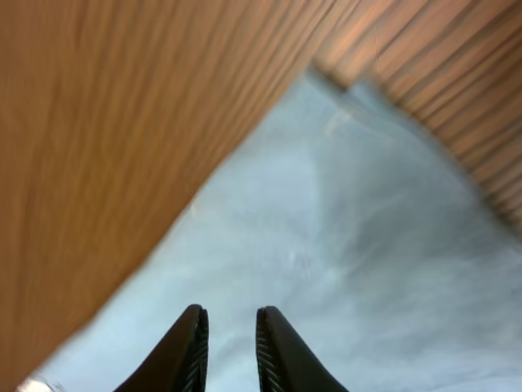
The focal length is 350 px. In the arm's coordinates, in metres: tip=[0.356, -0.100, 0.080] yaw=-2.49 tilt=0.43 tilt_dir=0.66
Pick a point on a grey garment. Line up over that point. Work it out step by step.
Grey garment: pixel (338, 229)
Spot straight below the gripper: (308, 198)
Offset right in the image ~ 0.015 m
Offset up in the image ~ -0.013 m
Image right, in the arm's axes = (cos(yaw), sin(yaw)) = (cos(-2.49), sin(-2.49)) = (-0.795, -0.606)
Image up, in the arm's axes = (-sin(yaw), cos(yaw)) = (0.606, -0.795)
Move = offset right * image right + offset up * image up = 0.015 * (-0.795, -0.606) + (-0.013) * (0.606, -0.795) = (-0.020, 0.001) m
New position = tip + move = (0.356, -0.100) + (-0.020, 0.001) = (0.336, -0.099) m
Length of the move = sqrt((-0.020)**2 + 0.001**2) = 0.02002 m
Already lined up (within 0.02 m)? 0.02002 >= 0.02, so no
